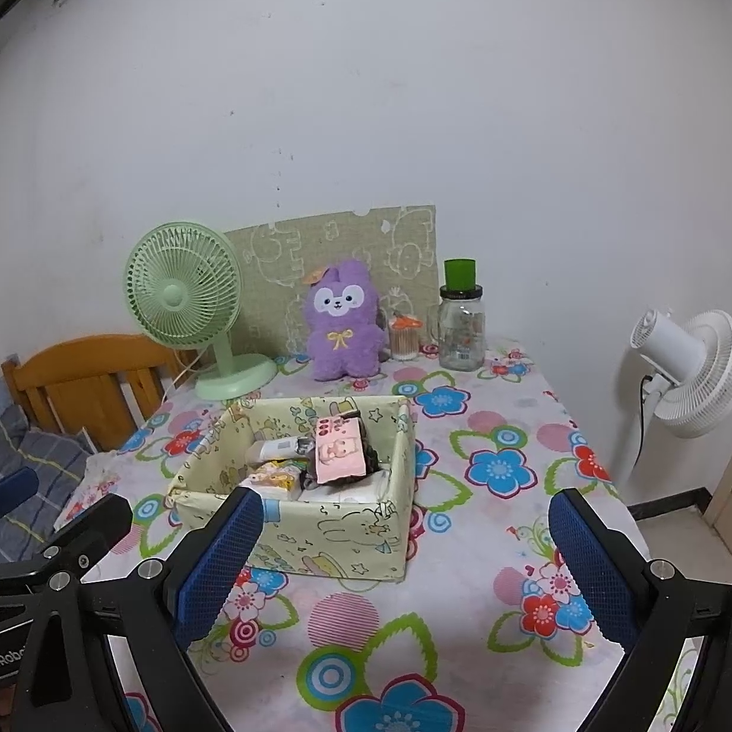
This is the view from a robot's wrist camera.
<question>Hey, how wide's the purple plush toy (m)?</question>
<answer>approximately 0.121 m</answer>
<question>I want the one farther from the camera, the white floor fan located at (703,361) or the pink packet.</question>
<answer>the white floor fan</answer>
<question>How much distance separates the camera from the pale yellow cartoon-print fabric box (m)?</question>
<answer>approximately 0.247 m</answer>
